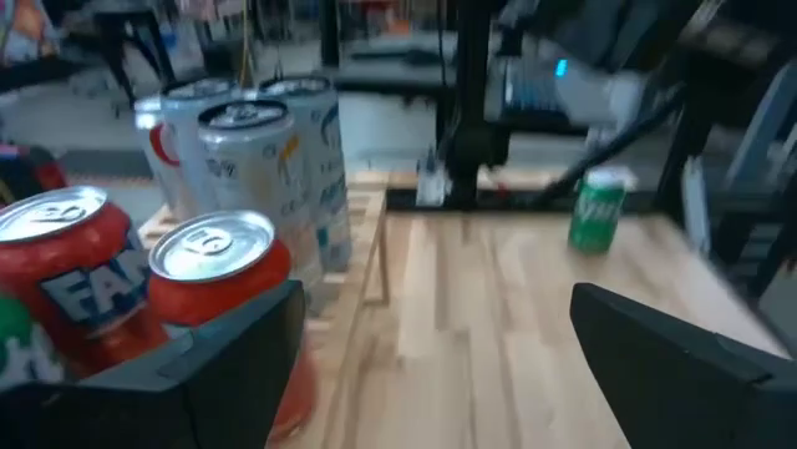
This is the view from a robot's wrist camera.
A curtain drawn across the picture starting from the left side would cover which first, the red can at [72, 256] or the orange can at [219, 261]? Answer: the red can
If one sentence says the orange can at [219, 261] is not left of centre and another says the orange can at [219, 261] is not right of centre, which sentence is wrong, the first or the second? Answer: the first
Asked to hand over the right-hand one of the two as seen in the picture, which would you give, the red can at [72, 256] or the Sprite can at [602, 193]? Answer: the Sprite can
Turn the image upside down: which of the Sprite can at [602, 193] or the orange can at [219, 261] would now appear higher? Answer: the orange can
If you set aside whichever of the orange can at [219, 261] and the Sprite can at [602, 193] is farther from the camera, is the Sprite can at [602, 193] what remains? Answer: no
